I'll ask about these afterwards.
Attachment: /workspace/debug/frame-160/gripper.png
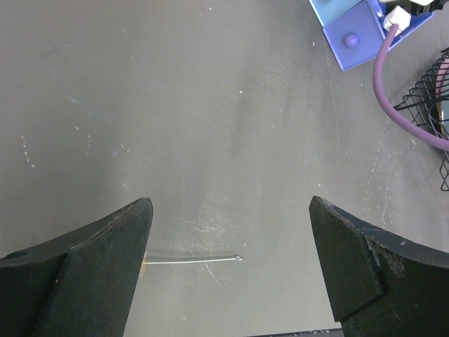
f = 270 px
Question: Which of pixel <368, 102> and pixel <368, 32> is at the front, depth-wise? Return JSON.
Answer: {"result": "pixel <368, 32>"}

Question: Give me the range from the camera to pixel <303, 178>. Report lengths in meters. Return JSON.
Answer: {"result_m": 0.371}

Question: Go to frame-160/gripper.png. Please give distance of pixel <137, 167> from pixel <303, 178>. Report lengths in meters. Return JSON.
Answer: {"result_m": 0.216}

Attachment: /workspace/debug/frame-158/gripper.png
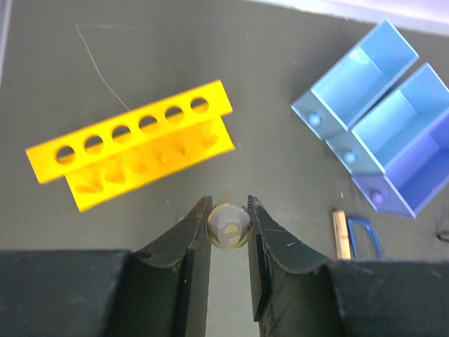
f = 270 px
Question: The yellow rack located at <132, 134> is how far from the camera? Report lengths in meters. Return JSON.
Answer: {"result_m": 0.311}

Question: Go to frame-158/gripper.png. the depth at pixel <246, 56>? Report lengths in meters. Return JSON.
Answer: {"result_m": 0.432}

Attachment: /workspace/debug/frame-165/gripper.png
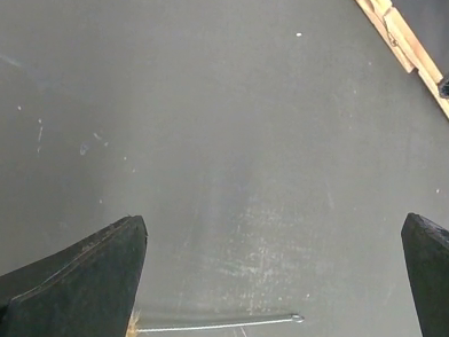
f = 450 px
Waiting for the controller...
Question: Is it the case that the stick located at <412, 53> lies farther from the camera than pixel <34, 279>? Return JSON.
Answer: {"result": true}

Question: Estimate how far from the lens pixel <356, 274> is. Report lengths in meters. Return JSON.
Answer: {"result_m": 0.320}

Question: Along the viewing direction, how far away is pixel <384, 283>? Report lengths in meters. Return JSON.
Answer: {"result_m": 0.327}

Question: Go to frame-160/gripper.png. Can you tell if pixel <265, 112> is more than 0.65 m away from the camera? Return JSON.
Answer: {"result": false}

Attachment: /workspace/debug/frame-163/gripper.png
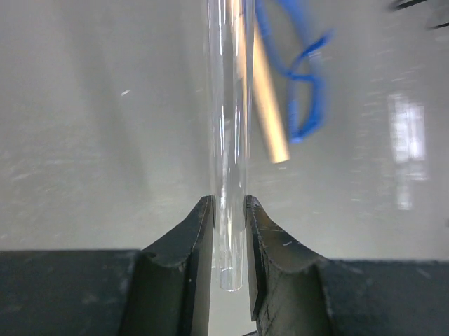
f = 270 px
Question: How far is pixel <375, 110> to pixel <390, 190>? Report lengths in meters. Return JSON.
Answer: {"result_m": 0.108}

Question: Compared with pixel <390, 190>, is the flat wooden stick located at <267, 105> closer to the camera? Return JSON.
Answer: {"result": true}

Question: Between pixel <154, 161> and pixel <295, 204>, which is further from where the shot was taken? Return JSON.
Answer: {"result": "pixel <295, 204>"}

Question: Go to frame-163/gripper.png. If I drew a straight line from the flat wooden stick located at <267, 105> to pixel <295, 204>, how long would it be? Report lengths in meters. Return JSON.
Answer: {"result_m": 0.118}

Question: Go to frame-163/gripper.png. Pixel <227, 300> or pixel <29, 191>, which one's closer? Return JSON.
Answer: {"result": "pixel <29, 191>"}

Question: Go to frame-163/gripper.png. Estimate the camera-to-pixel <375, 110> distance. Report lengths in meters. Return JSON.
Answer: {"result_m": 0.315}

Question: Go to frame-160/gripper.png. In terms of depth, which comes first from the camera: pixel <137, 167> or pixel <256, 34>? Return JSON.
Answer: {"result": "pixel <137, 167>"}

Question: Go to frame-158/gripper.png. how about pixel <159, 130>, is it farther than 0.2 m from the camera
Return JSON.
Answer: {"result": true}

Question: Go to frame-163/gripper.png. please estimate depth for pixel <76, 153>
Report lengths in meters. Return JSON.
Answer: {"result_m": 0.228}

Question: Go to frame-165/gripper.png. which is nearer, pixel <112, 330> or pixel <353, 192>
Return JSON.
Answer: {"result": "pixel <112, 330>"}

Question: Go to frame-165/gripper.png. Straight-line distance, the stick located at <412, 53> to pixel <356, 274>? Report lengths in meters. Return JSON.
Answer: {"result_m": 0.174}

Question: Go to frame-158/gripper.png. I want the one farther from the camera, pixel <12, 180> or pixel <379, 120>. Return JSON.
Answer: {"result": "pixel <379, 120>"}

